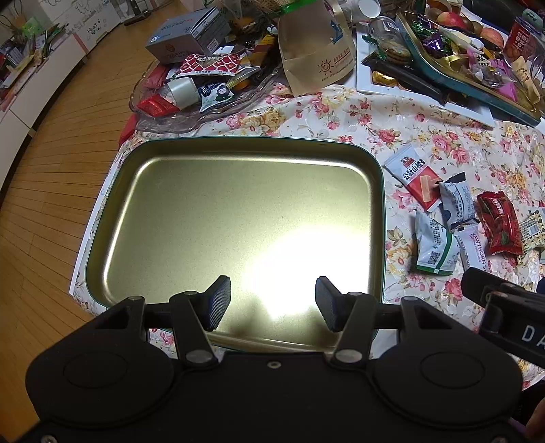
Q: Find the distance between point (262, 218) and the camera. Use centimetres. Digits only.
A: 25.6
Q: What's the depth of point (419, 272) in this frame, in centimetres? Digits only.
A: 21.8
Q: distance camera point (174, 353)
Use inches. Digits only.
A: 8.4
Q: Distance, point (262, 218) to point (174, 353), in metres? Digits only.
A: 0.165
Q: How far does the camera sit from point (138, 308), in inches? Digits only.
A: 3.2
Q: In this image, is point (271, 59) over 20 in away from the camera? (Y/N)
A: N.
